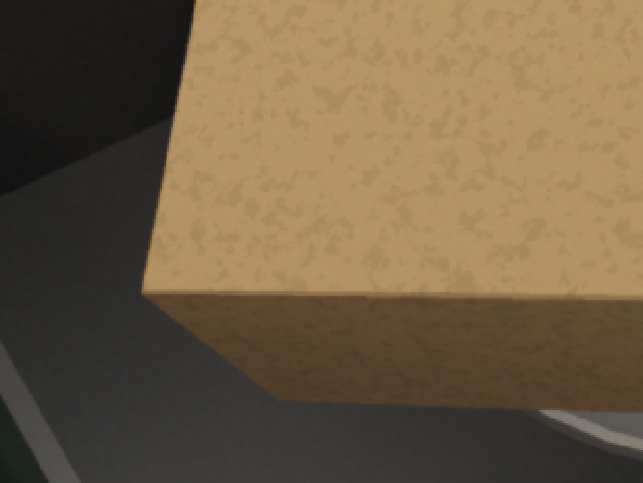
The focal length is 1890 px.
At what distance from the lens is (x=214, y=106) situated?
1.397 feet

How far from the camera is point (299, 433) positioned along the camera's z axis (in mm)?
521

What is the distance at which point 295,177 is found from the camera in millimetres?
412

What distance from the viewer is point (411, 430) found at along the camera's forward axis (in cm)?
52.2

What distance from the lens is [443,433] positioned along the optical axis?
0.522 metres
